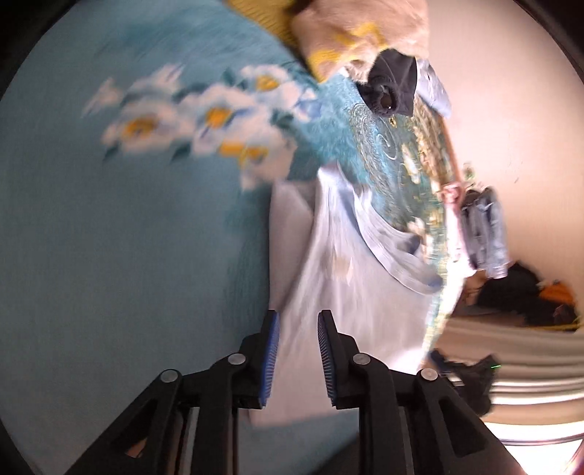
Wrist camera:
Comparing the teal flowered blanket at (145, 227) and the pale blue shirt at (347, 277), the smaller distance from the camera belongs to the teal flowered blanket.
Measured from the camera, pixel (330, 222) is one hundred ninety-four millimetres away.
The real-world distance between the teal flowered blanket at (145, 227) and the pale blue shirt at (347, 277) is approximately one hundred seventy-five millimetres.
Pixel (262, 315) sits one hundred sixty-one millimetres from the camera.
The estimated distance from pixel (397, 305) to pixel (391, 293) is twenty-four millimetres.
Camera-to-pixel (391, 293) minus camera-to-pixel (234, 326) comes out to one hundred seventeen millimetres.
